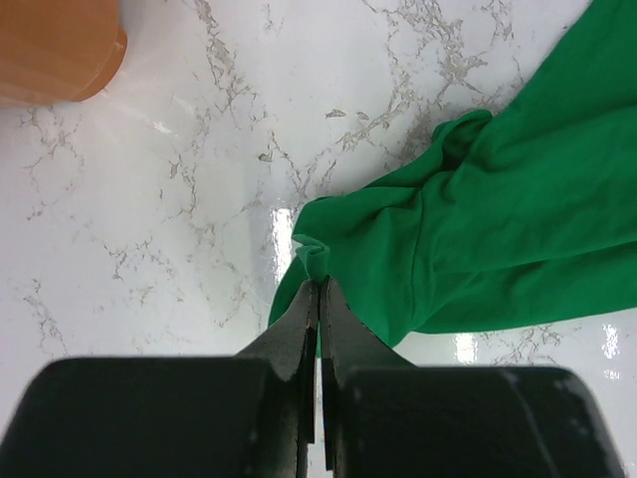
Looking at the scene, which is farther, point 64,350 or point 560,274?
point 64,350

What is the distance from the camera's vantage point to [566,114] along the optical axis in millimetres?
269

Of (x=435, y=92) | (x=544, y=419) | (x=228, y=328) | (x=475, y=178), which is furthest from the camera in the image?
(x=228, y=328)

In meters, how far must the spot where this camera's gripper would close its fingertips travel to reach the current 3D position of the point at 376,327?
0.12

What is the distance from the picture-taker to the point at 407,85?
0.28 metres

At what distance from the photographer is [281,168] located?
0.30m

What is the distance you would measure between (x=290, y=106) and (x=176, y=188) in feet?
0.36

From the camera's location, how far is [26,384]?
330 mm

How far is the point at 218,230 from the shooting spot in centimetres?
30.6

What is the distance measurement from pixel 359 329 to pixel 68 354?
1.081 ft

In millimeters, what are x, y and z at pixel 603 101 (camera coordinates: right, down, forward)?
(196, -98, 271)

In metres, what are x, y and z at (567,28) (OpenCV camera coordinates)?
(0.173, -0.151, 0.274)

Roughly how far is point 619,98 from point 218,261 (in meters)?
0.32

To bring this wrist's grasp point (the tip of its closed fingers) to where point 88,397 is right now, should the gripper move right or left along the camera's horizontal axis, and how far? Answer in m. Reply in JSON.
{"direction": "left", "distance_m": 0.018}

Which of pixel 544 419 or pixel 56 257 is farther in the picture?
pixel 56 257

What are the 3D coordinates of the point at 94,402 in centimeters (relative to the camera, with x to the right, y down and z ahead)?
(-1.9, 1.3, 3.2)

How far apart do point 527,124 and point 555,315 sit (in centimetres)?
13.7

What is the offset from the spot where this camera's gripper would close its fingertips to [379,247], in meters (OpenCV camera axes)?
(0.039, -0.014, 0.110)

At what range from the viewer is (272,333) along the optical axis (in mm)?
93

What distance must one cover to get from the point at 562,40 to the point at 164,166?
306 millimetres

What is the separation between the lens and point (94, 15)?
244 mm

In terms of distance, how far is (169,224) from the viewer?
1.008ft

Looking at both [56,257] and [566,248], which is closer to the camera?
[566,248]

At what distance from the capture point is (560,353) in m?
0.30

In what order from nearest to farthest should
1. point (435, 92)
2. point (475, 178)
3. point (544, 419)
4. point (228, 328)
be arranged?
point (544, 419) → point (475, 178) → point (435, 92) → point (228, 328)

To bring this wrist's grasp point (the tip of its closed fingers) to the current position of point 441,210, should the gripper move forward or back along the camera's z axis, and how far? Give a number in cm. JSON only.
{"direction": "forward", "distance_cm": 10.8}

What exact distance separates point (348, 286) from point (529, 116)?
0.567 ft
